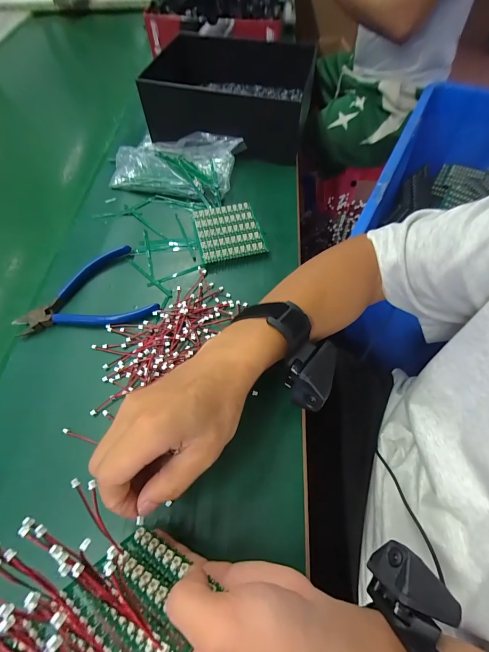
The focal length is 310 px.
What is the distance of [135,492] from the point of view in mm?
198

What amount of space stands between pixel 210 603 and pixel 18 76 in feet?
5.234

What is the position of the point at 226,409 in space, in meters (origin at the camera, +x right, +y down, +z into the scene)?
(-0.012, 0.057, 0.208)

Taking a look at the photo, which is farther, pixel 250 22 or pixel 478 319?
pixel 250 22

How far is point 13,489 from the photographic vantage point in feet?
0.968

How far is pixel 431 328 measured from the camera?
347mm

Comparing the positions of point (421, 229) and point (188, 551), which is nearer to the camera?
point (188, 551)

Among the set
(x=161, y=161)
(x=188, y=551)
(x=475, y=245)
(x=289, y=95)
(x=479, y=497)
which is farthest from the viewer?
(x=289, y=95)

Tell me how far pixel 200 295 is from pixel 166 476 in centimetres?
20.9

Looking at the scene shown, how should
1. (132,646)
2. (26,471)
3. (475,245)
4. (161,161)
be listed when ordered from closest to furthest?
(132,646) → (475,245) → (26,471) → (161,161)

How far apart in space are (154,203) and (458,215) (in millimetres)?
374

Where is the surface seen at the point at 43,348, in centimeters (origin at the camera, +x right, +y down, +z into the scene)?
(-21.9, 2.5, 34.7)

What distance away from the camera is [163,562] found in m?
0.200

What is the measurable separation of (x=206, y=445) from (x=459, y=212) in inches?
11.06

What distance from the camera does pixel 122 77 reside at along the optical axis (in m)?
1.124

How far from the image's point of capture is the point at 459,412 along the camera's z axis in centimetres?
29.0

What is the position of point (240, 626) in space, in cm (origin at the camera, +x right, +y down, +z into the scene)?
(-0.2, 14.3, 14.1)

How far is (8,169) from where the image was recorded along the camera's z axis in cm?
72.5

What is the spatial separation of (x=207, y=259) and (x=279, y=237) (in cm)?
10.1

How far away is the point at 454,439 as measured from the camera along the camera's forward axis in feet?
0.975

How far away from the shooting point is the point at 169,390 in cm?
19.7

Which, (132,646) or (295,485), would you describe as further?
(295,485)

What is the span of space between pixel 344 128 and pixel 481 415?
89.8 cm
